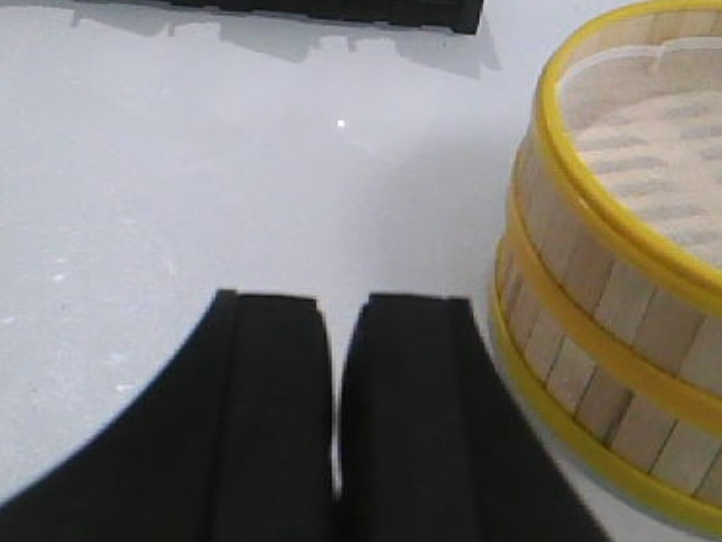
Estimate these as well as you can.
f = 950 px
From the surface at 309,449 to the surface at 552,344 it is 33.8 cm.
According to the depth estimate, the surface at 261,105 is 57.5 cm from the camera.
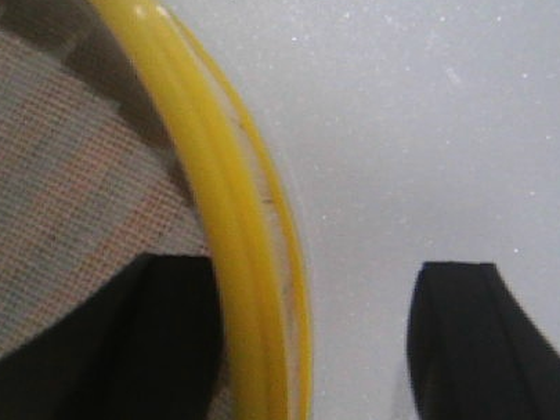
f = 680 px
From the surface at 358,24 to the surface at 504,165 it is 5.0 cm.
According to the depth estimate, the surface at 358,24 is 16.6 cm from the camera.
